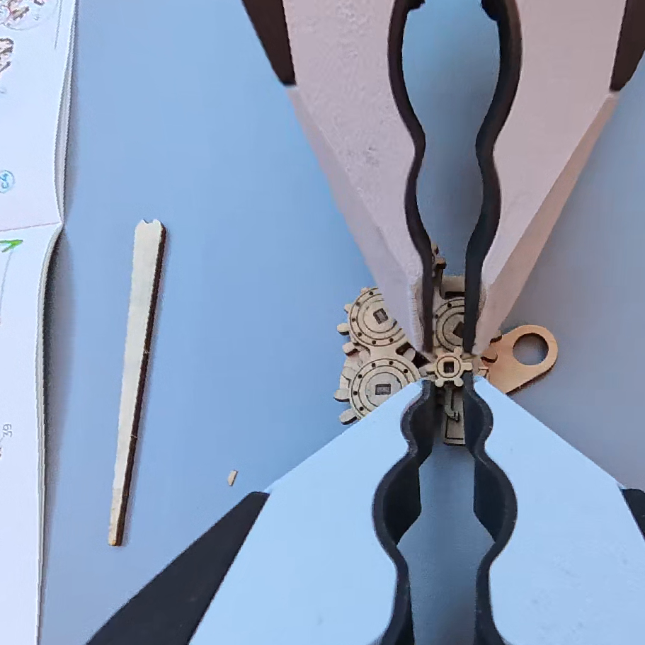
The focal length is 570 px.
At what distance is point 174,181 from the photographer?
0.223 metres

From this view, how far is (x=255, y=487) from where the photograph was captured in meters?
0.168

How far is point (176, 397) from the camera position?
18.8 cm

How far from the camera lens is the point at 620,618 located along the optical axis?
0.061m

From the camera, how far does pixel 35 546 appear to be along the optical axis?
0.179m

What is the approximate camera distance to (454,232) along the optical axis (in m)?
0.185

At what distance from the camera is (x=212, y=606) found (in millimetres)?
75
